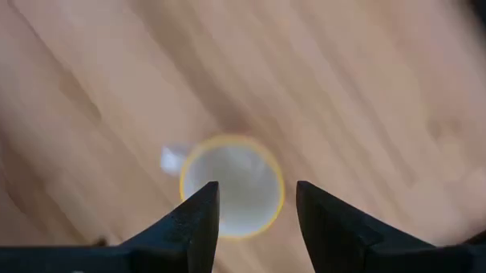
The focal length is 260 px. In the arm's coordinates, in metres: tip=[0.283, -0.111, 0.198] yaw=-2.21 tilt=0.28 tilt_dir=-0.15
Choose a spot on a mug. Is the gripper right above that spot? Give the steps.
Mug: pixel (232, 197)
Where the gripper would land: (268, 142)
Error right in the image ≈ -0.028 m
Error up in the image ≈ -0.036 m
Image right, in the arm's axes = (cos(yaw), sin(yaw)) = (cos(-2.21), sin(-2.21)) = (-0.597, -0.803)
Image up, in the arm's axes = (-sin(yaw), cos(yaw)) = (0.803, -0.597)
Move = error right × image right + error up × image up = -0.028 × (-0.597, -0.803) + (-0.036) × (0.803, -0.597) = (-0.012, 0.044) m
New position = tip + move = (0.283, -0.111) + (-0.012, 0.044) = (0.271, -0.067) m
Length of the move = √((-0.012)² + 0.044²) = 0.046 m
Lined up (within 0.02 m)? 0.046 ≥ 0.02, so no
